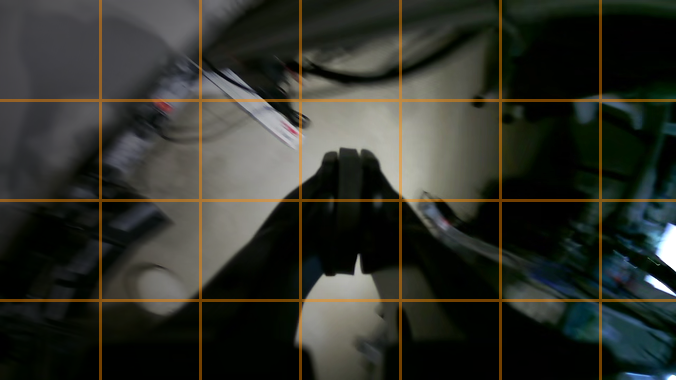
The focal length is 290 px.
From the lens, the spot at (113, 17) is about 14.5 centimeters away.
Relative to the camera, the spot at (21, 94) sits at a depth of 13.3 centimeters.
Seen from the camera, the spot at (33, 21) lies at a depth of 12.8 centimeters.
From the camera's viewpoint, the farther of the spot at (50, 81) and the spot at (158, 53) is the spot at (158, 53).
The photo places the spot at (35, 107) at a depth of 13.7 centimeters.
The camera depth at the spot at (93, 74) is 14.7 centimeters.
